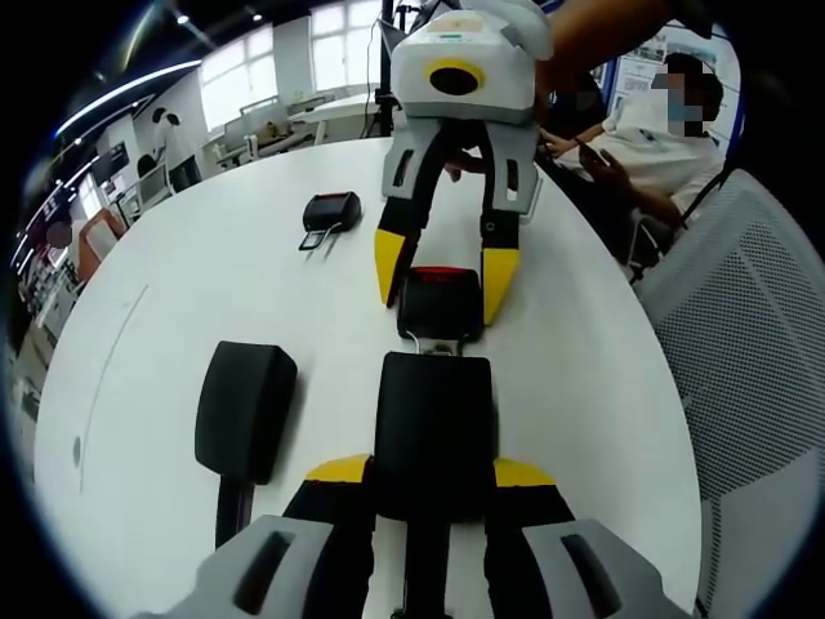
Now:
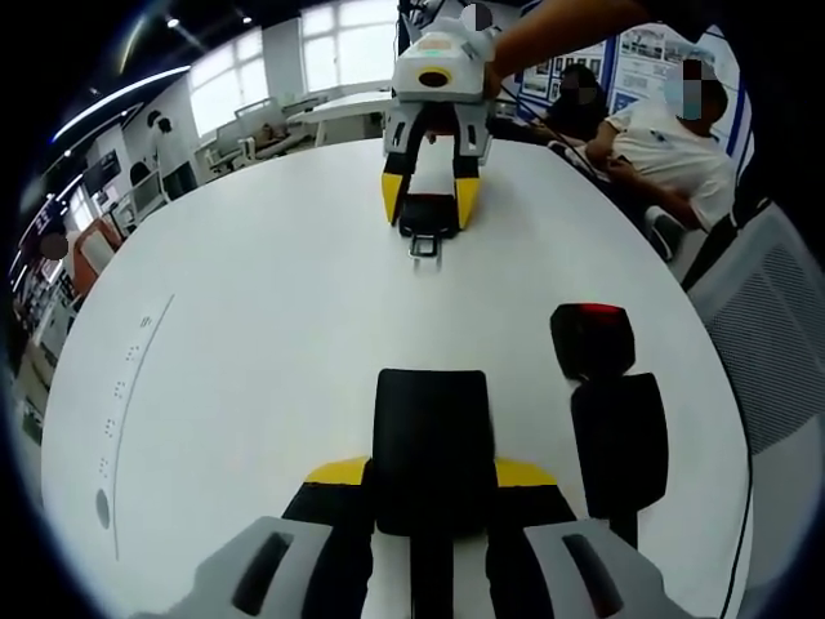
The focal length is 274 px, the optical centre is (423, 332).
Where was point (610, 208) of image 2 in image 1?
[555, 197]
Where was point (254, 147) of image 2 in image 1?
[257, 145]
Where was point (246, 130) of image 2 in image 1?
[252, 127]
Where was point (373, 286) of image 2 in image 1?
[265, 275]
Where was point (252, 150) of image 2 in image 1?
[254, 147]
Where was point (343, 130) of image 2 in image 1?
[343, 130]
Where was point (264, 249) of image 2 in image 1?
[211, 246]
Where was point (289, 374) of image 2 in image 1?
[194, 341]
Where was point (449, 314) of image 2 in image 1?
[308, 296]
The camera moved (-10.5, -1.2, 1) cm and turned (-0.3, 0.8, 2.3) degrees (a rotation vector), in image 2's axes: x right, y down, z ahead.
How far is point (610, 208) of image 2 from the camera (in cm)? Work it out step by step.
In image 1: (555, 197)
Lens distortion: too large to triangulate
Depth by eye: about 30.0 cm
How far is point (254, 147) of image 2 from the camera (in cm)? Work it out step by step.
In image 1: (257, 145)
Lens distortion: too large to triangulate
Depth by eye: about 188.4 cm
